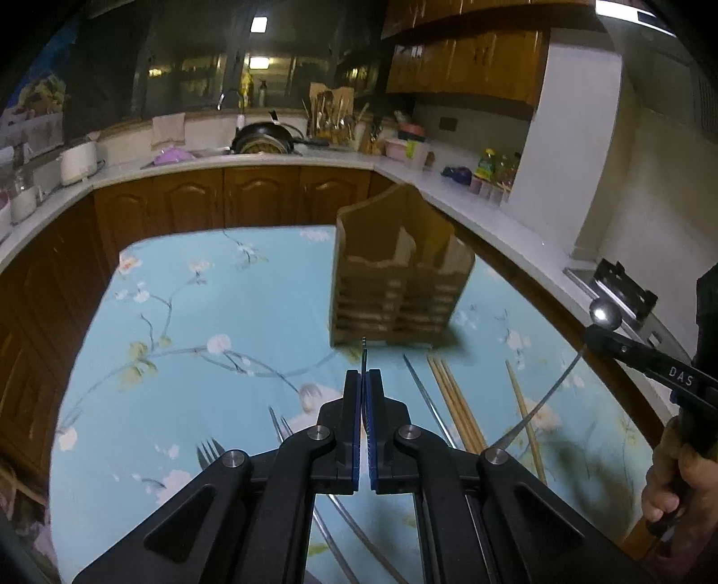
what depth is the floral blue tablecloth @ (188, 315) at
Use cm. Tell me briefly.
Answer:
Maybe 32.2 cm.
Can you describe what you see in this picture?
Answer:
I see a kitchen with wooden cabinets and a table covered in a light blue floral cloth, where a utensil holder stands among chopsticks and metal cutlery, with gripper jaws in front and a hand holding another gripper at the right.
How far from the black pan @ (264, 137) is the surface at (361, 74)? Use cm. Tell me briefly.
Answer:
Best guess: 96.3 cm.
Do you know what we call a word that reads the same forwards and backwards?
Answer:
A palindrome.
